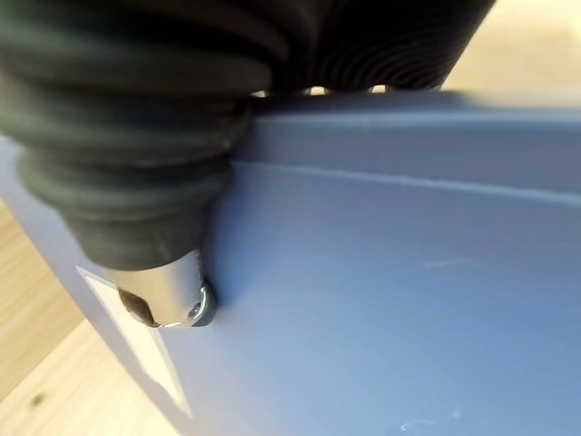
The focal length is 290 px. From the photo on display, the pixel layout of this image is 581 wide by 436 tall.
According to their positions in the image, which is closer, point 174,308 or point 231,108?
point 231,108

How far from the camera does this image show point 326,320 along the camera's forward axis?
0.089 m

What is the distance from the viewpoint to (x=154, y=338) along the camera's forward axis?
16.8 centimetres

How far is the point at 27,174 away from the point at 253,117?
0.053m

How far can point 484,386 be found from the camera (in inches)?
2.75

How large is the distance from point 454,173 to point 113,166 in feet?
0.218

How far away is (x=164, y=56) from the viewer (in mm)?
48

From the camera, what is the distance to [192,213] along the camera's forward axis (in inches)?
3.07

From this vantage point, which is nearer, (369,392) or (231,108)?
(231,108)

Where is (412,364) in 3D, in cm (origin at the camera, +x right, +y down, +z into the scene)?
(3.8, 3.7, 8.0)

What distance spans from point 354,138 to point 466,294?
0.135ft

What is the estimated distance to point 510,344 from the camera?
0.061 m

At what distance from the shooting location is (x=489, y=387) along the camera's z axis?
0.069m

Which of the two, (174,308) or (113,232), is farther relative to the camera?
(174,308)

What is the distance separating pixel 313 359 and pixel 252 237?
51 millimetres

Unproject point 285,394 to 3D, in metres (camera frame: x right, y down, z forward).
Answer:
(0.004, 0.071, 0.126)

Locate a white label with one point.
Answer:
[137,355]

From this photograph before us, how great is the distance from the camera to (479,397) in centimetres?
7.2
